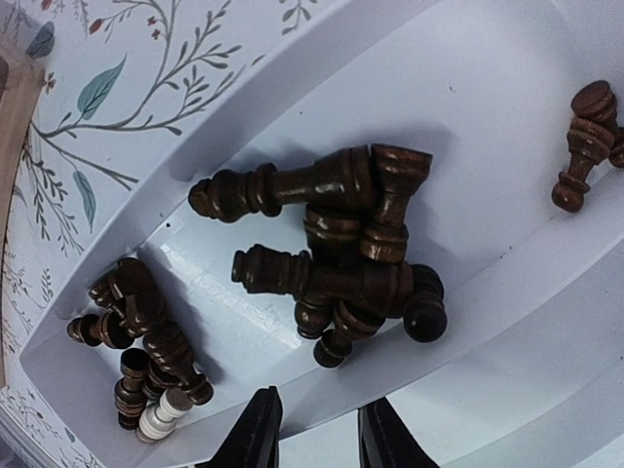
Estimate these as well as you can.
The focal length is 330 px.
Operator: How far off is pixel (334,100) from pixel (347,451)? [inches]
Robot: 5in
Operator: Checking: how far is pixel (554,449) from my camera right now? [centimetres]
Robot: 10cm
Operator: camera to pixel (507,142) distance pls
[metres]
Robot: 0.09m
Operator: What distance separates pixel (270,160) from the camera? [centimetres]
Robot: 10cm
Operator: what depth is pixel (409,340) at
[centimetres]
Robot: 9cm
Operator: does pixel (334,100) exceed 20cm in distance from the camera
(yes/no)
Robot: No
